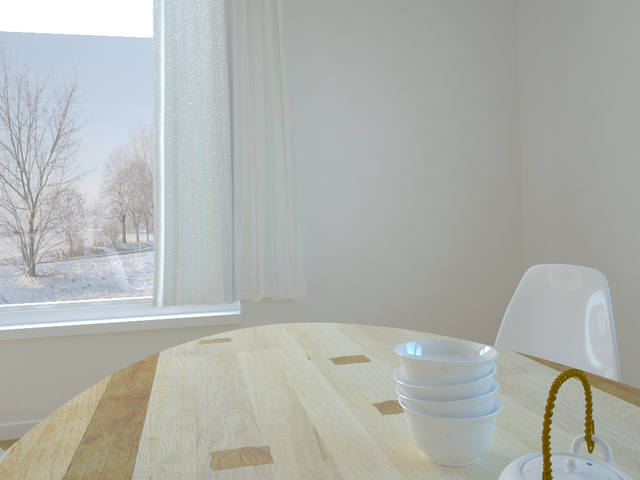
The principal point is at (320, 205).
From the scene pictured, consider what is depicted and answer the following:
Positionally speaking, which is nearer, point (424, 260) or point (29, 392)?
point (29, 392)

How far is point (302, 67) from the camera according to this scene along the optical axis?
3.04 meters

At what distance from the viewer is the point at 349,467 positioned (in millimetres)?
796

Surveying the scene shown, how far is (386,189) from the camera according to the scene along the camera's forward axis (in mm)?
3146

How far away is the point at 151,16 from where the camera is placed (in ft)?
9.69

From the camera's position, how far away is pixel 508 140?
3.32m

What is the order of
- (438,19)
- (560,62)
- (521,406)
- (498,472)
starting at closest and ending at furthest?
1. (498,472)
2. (521,406)
3. (560,62)
4. (438,19)

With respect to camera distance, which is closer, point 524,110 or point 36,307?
point 36,307

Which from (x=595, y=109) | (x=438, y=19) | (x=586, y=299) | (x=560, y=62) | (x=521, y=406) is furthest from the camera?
(x=438, y=19)

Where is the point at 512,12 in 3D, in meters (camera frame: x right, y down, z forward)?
(1.16, -1.16, 3.33)

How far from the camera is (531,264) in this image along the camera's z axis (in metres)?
3.26

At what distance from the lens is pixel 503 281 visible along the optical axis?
3309mm

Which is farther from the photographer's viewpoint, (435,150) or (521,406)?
(435,150)

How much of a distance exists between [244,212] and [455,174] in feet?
4.13

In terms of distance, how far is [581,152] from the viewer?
9.25 ft

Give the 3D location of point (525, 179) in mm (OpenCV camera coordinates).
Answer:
(1225, -155, 3300)

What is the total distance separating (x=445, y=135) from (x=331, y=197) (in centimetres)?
78

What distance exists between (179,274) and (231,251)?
0.28 metres

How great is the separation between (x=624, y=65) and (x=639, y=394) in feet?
6.36

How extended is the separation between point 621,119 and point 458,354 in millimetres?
2137

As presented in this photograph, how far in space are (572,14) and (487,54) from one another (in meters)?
0.54

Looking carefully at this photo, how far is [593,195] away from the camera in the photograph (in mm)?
2744

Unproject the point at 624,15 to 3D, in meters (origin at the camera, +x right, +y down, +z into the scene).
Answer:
(1.39, -0.86, 2.52)
